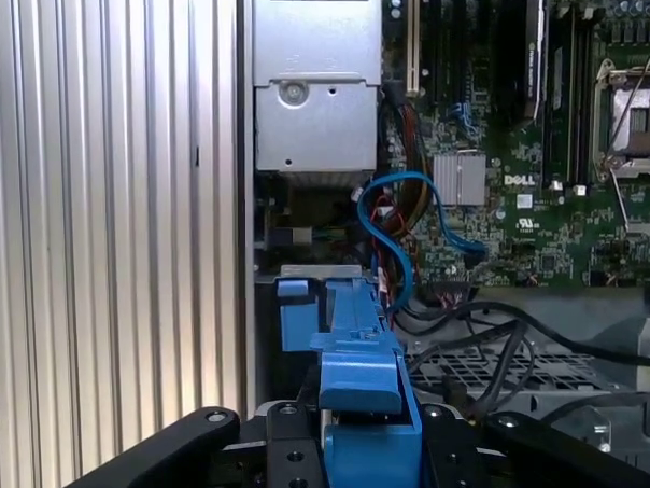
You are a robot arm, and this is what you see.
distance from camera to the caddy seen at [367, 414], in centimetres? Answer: 11.1 cm.
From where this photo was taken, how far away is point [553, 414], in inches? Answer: 11.1 in.
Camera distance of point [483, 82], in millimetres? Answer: 364 mm.
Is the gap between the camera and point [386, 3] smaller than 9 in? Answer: No.
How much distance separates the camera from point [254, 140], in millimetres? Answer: 223 mm.
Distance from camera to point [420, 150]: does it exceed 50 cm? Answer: No.
